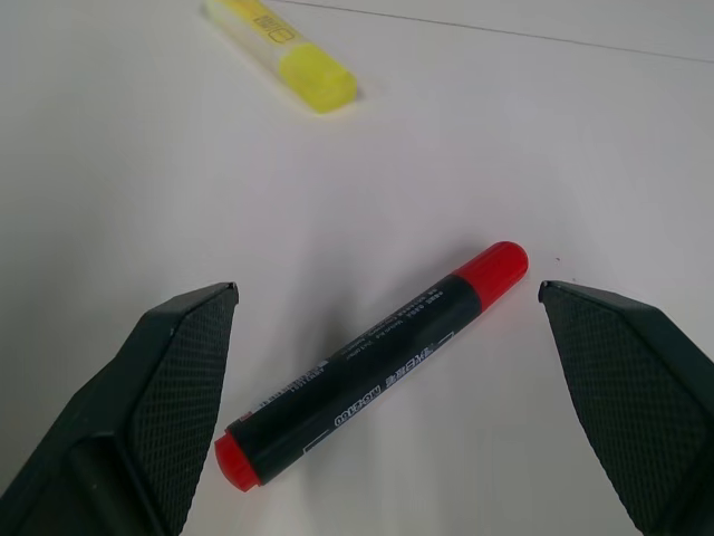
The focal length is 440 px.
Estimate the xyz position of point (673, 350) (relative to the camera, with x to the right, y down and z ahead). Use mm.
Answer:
(48, 12, 65)

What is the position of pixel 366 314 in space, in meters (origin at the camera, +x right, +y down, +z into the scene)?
(0.005, 0.016, 0.151)

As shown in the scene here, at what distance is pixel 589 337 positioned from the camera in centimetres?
8.2

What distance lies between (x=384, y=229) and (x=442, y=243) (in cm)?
2.3

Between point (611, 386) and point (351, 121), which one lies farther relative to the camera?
point (351, 121)

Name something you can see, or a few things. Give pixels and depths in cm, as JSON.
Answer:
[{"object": "red marker", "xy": [373, 363], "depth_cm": 13.2}]

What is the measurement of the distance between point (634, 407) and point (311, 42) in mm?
214

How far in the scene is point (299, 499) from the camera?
0.395 feet

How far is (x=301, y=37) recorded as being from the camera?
0.732 feet

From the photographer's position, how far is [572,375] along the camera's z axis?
0.09 meters

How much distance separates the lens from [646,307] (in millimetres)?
75

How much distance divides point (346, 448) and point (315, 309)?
4.5cm

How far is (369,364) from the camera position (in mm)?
131

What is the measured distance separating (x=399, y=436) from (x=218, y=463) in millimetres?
52

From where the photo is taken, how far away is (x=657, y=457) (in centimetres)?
6.4

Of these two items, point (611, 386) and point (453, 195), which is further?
point (453, 195)

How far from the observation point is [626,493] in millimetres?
71

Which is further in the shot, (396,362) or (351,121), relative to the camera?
(351,121)
